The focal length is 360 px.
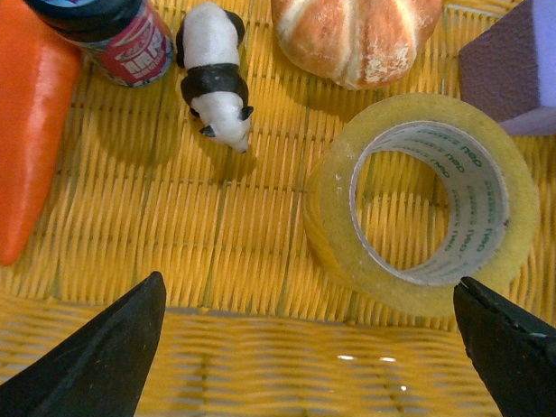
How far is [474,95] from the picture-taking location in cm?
21.9

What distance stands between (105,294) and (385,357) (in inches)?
6.19

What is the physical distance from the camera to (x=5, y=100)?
0.176 m

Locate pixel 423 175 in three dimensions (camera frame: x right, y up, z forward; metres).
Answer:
(0.091, 0.021, 0.226)

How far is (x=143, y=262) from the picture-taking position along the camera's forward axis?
0.205 m

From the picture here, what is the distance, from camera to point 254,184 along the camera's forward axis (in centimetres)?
21.6

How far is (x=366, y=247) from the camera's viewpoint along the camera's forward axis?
6.62 inches

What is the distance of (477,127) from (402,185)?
0.184 feet

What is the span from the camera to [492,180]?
18.2cm

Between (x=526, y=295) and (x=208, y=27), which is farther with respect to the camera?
(x=526, y=295)

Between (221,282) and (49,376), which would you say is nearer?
(49,376)

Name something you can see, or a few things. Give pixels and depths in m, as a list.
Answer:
- pink label (141, 53): 0.181 m
- carrot (26, 126): 0.179 m

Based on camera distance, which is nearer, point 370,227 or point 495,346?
point 495,346

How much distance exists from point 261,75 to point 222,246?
0.356 feet

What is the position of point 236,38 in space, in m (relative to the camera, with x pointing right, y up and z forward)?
(-0.022, 0.089, 0.189)

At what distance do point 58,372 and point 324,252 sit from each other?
0.449 feet

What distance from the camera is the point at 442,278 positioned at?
175 mm

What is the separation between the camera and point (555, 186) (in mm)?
231
